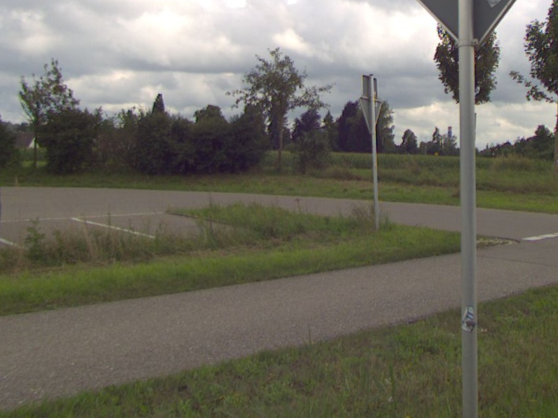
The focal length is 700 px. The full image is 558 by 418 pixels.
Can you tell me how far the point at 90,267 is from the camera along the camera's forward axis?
10.4 m

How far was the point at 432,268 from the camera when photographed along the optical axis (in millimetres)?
10134

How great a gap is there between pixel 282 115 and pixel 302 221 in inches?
661

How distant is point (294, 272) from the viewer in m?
9.91

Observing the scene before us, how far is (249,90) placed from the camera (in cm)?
3000

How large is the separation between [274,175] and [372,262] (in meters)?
18.8

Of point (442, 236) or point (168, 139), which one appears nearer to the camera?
point (442, 236)

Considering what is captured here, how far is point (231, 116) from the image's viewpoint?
3080 centimetres

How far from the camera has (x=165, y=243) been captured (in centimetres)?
1199

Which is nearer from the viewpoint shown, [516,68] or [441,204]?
[441,204]

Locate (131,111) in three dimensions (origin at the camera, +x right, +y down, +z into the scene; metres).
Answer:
(-6.42, -4.10, 30.48)

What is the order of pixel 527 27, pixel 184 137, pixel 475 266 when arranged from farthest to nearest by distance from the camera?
pixel 184 137
pixel 527 27
pixel 475 266

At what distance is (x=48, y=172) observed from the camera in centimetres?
3065

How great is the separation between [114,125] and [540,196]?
17.3m

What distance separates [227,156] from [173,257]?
18.7m

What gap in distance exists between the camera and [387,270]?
1011 cm

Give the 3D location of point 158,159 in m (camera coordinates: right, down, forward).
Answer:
(-5.18, -2.07, 30.14)

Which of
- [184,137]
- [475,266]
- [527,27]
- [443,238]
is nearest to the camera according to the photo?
[475,266]

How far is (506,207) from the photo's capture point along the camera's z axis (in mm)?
20651

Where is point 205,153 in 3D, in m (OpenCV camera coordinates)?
(-3.20, -2.37, 30.63)

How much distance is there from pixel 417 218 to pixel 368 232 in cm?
411

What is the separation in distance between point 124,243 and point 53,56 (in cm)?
2167

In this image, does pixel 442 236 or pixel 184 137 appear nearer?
pixel 442 236
